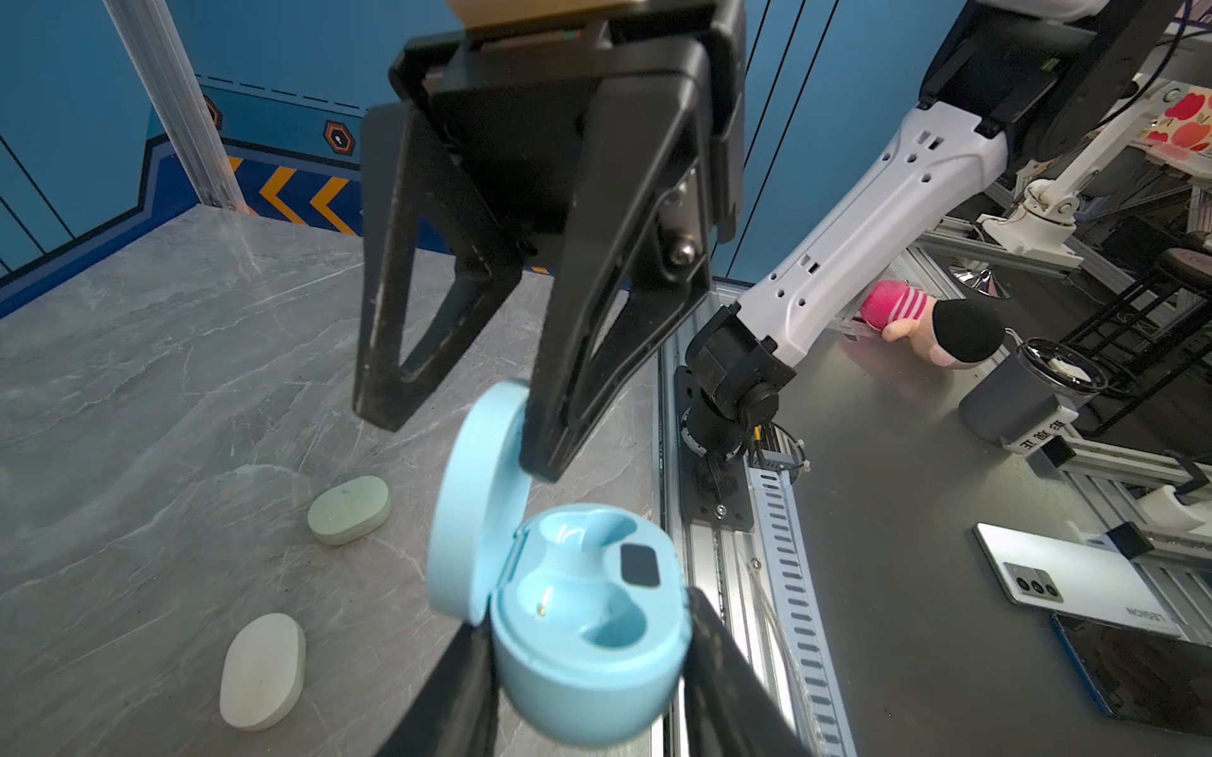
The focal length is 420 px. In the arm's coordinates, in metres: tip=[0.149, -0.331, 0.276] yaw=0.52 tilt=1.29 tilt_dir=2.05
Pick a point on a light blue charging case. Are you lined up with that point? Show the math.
Light blue charging case: pixel (591, 629)
Spot straight below the gripper: (587, 615)
Offset right in the picture ≈ -0.001 m
Offset up in the picture ≈ -0.006 m
Picture right, in the arm's axes = (cos(yaw), sin(yaw)) = (cos(0.52), sin(0.52)) = (0.868, 0.497)
Picture up, in the arm's axes = (-sin(yaw), cos(yaw)) = (-0.497, 0.868)
Move = offset right × picture right + offset up × picture up = -0.001 × (0.868, 0.497) + (-0.006) × (-0.497, 0.868) = (0.002, -0.006) m
Target = tip + move = (0.149, -0.331) + (0.002, -0.006) = (0.151, -0.337) m
Distance to move = √(0.002² + (-0.006)²) = 0.006 m
Lined up (within 0.02 m)? 0.006 < 0.02, so yes
